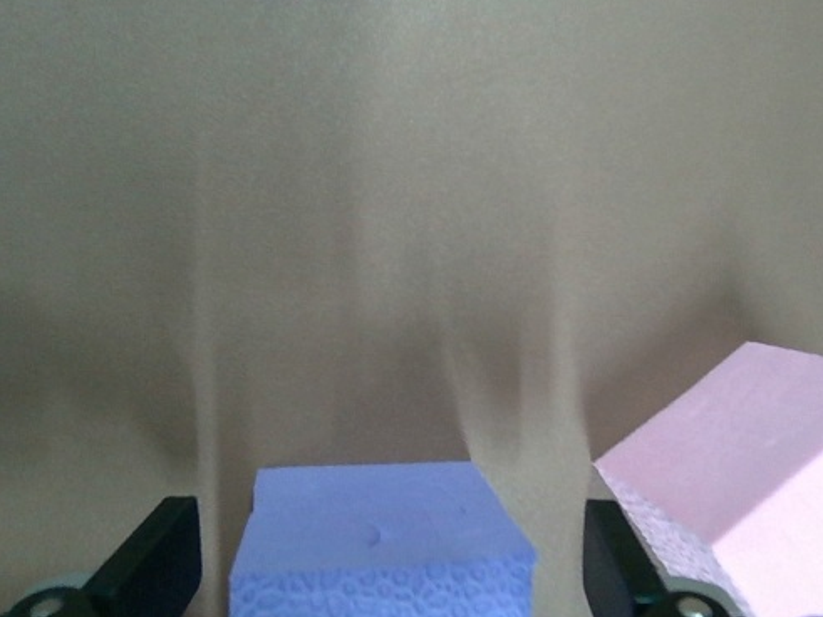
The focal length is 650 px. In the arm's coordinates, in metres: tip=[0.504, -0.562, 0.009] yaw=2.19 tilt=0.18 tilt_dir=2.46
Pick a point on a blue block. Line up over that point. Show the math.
Blue block: at (381, 575)
Where the gripper would land: (391, 536)
Error right in the image ≈ -0.007 m
Error up in the image ≈ 0.011 m (measured in the arm's xy plane; from this camera angle, the point appears below the landing spot)
Image right, in the arm's axes = (cos(yaw), sin(yaw)) = (cos(2.19), sin(2.19)) = (-0.580, 0.814)
Image up, in the arm's axes = (-sin(yaw), cos(yaw)) = (-0.814, -0.580)
Move = error right × image right + error up × image up = -0.007 × (-0.580, 0.814) + 0.011 × (-0.814, -0.580) = (-0.005, -0.012) m
Target = tip + move = (0.504, -0.562) + (-0.005, -0.012) = (0.499, -0.574) m
Length of the move = √((-0.005)² + (-0.012)²) = 0.013 m
Lined up before the move (within 0.02 m)? 0.013 < 0.02, so yes
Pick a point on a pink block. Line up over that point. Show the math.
Pink block: at (798, 483)
Where the gripper would land: (391, 536)
Error right in the image ≈ 0.084 m
Error up in the image ≈ 0.020 m
Image right, in the arm's axes = (cos(yaw), sin(yaw)) = (cos(2.19), sin(2.19)) = (-0.580, 0.814)
Image up, in the arm's axes = (-sin(yaw), cos(yaw)) = (-0.814, -0.580)
Move = error right × image right + error up × image up = 0.084 × (-0.580, 0.814) + 0.020 × (-0.814, -0.580) = (-0.065, 0.057) m
Target = tip + move = (0.504, -0.562) + (-0.065, 0.057) = (0.439, -0.505) m
Length of the move = √((-0.065)² + 0.057²) = 0.086 m
Lined up before the move (within 0.02 m)? 0.086 ≥ 0.02, so no
